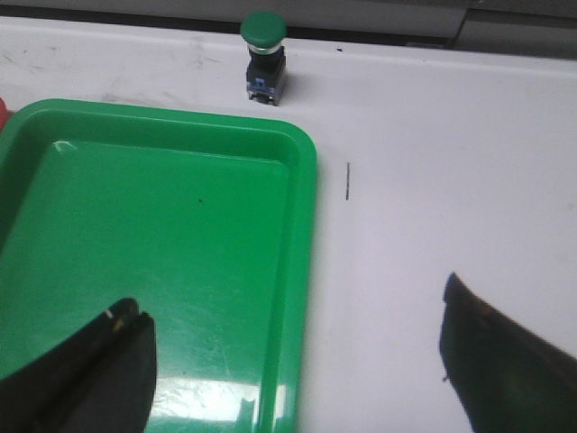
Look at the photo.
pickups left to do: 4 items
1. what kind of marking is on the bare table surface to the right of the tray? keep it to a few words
a short dark line
2. The green tray near [302, 226]: less than 30 inches from camera?
Yes.
3. what is distance of point [317, 377] to the camera
The depth of point [317, 377] is 12.2 inches.
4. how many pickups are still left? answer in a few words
4 items
5. What's the range from the camera to point [261, 234]?
The depth of point [261, 234] is 14.1 inches.
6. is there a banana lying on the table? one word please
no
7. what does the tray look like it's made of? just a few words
shiny plastic
8. Which is the closer of the two, point [522, 216] or point [151, 48]?
Of point [522, 216] and point [151, 48], nearest the camera position is point [522, 216].
